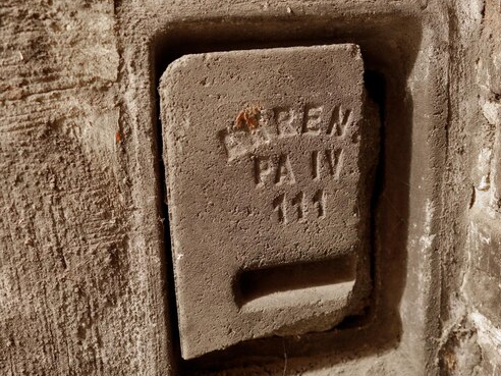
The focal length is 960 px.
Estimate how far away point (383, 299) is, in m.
0.76
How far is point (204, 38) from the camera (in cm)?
64.8
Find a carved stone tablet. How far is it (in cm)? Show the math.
Location: (267, 192)
Opposite edges: (261, 335), (273, 51)
Span in the image = sqrt((273 - 261)^2 + (335 - 51)^2) = 284 px
Physical span ≈ 19.5 cm
Distance from the camera = focal length * physical span / span in the image = 960 * 19.5 / 284 = 65.9 cm
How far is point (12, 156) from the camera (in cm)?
61.9
